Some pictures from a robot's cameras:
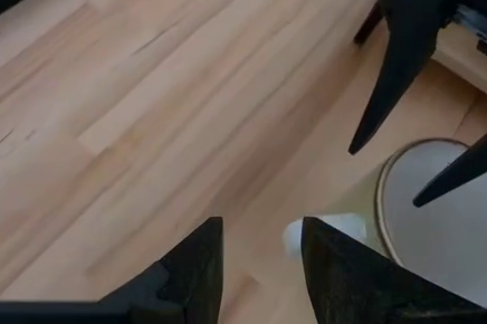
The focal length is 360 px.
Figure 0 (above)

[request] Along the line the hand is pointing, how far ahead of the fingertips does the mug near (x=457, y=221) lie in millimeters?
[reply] 76 millimeters
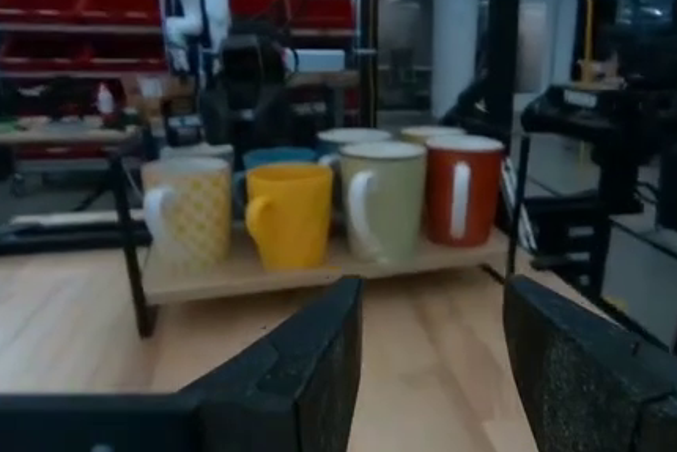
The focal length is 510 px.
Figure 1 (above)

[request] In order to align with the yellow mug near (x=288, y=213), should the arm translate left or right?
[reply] left
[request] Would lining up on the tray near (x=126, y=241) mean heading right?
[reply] no
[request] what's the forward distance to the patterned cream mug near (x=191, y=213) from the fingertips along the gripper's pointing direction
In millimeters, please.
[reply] 376 millimeters
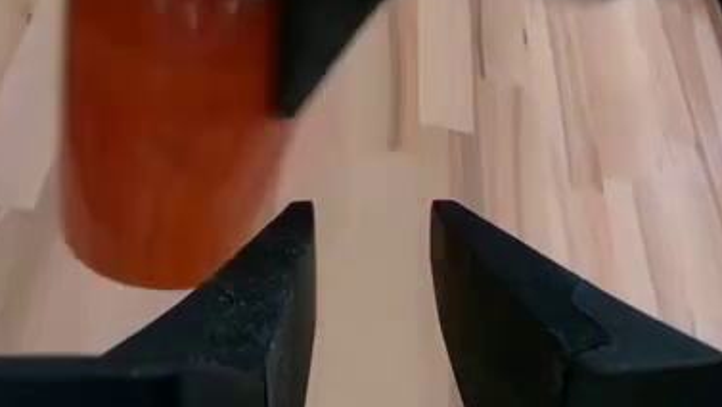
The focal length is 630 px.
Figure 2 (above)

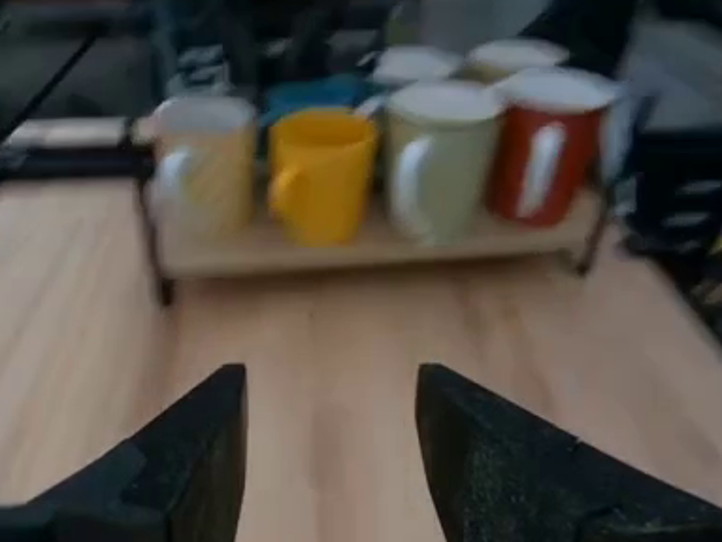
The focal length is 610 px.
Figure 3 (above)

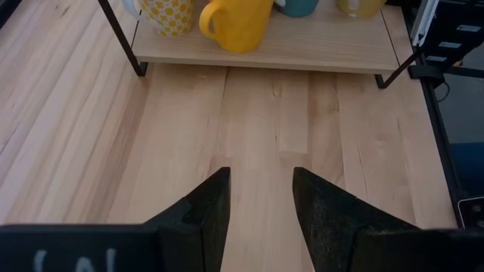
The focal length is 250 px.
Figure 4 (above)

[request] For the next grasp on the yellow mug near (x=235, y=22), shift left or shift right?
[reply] left
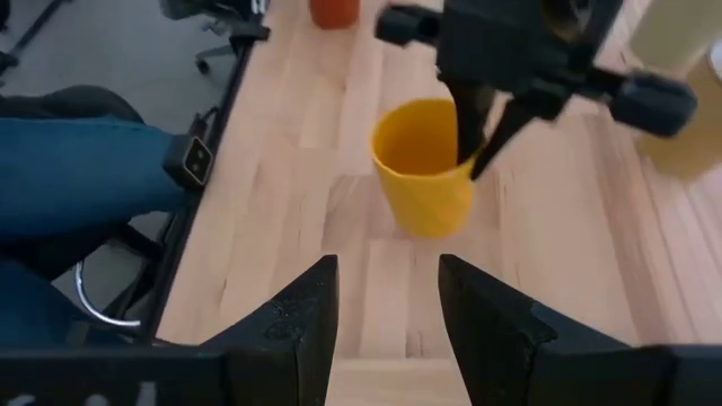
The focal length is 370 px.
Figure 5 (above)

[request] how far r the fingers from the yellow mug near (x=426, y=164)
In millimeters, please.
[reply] 238 millimeters
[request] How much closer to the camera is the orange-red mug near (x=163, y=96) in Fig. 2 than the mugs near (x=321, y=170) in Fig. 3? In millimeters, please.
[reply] 310 millimeters
